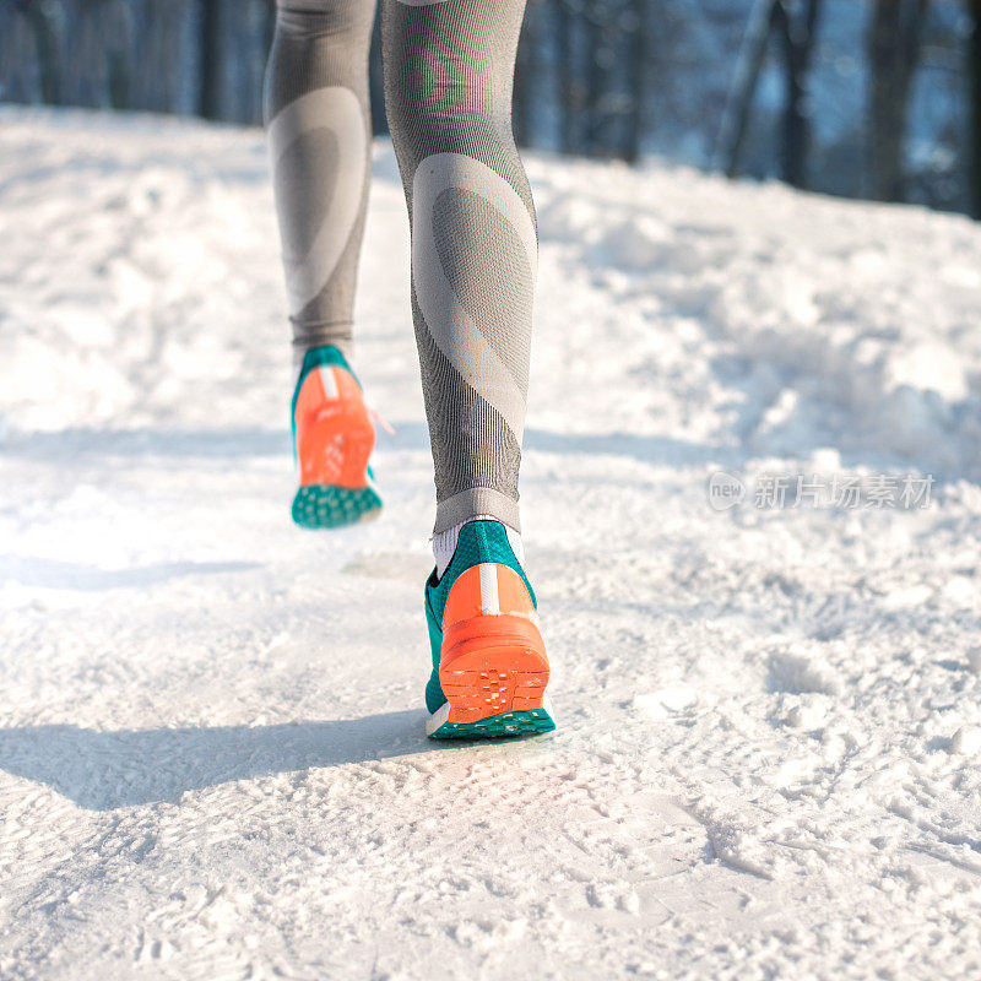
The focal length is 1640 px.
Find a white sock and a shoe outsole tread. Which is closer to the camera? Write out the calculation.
White sock: at (454, 535), depth ~ 134.4 cm
Shoe outsole tread: at (335, 505), depth ~ 169.1 cm
Comparison: 134.4 < 169.1
Answer: white sock
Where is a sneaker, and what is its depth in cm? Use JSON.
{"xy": [484, 644], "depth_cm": 126.4}
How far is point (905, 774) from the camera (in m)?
1.354
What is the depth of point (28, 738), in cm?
143.4
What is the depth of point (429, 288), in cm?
137.6
